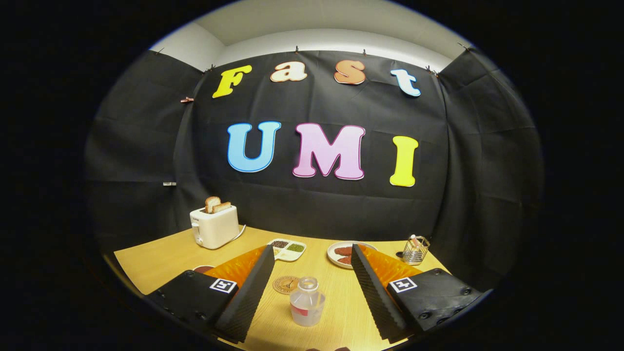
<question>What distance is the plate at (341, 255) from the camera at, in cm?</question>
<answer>55.6 centimeters.</answer>
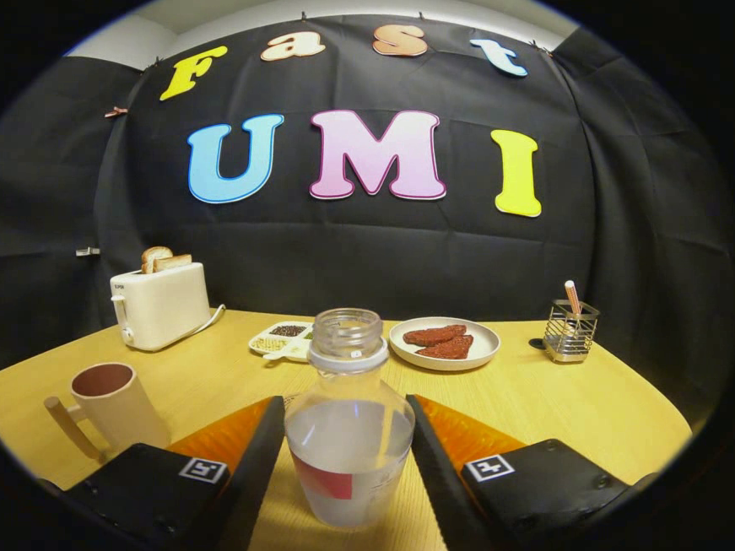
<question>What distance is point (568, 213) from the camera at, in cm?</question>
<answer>63.1 centimeters.</answer>
